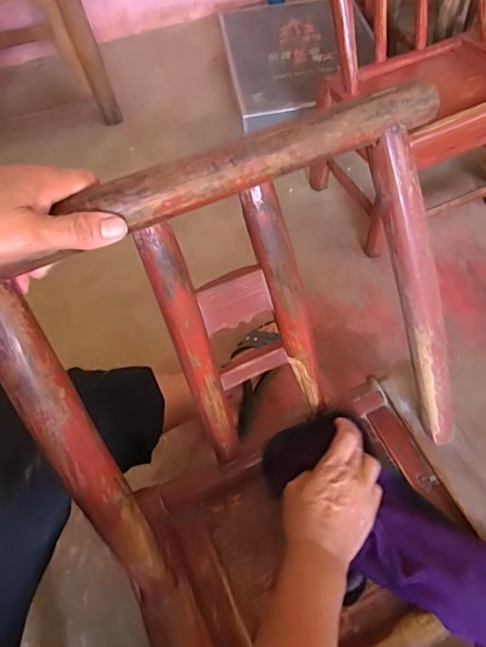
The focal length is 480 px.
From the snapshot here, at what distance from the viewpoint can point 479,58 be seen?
899 millimetres

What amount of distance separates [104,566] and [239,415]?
12.12 inches

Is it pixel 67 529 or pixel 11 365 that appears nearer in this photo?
pixel 11 365

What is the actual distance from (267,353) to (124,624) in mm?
546

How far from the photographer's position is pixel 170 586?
517mm

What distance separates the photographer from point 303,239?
112.6 cm

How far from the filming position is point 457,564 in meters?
0.47

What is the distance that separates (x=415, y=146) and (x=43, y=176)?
0.71 metres

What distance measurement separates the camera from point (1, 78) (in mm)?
1527

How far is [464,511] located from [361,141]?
1.285 ft

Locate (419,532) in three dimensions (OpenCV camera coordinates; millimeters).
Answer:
(179, 204, 495)

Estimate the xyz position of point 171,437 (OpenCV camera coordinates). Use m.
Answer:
(-0.121, 0.192, 0.880)

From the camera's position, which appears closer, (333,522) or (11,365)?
(11,365)

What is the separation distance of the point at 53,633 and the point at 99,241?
72.4 cm

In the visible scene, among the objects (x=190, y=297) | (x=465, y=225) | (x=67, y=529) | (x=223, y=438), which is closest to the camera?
(x=190, y=297)

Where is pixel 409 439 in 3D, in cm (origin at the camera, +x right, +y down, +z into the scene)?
(19.7, 13.1, 56.8)

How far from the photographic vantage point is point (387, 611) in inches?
19.67

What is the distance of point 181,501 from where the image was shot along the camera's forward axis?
0.56 m

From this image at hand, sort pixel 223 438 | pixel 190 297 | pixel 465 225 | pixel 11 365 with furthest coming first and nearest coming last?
pixel 465 225, pixel 223 438, pixel 190 297, pixel 11 365

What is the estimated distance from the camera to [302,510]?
1.565 ft

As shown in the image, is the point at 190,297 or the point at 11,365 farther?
the point at 190,297

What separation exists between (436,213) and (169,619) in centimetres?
90.0

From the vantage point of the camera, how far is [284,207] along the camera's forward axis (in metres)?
1.17
